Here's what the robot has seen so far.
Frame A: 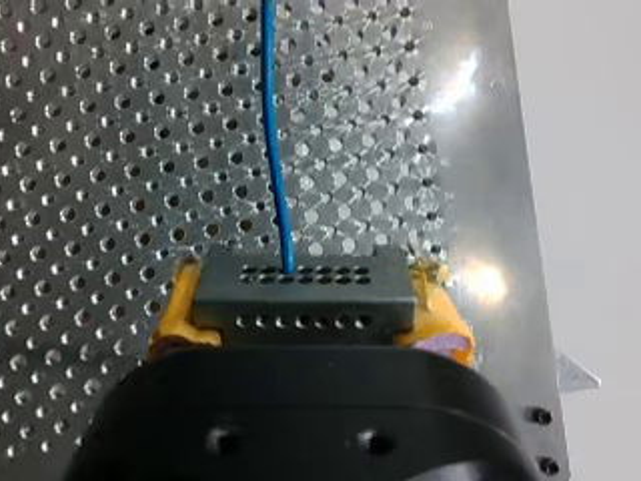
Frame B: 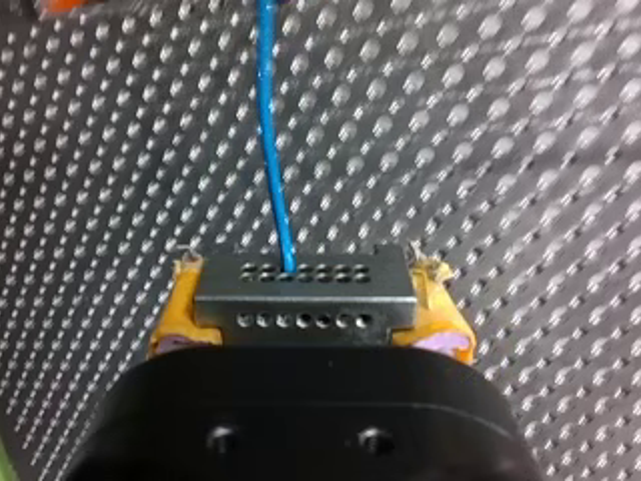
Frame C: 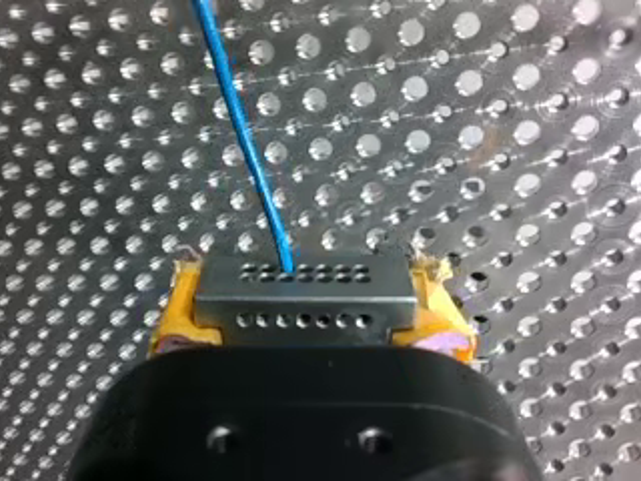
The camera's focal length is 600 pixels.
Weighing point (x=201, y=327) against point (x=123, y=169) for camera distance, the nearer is point (x=201, y=327).
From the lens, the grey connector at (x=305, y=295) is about 5 inches away.
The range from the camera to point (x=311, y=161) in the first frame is 15 inches.
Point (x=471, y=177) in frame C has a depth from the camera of 9 inches.
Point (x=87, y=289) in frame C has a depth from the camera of 12 inches.
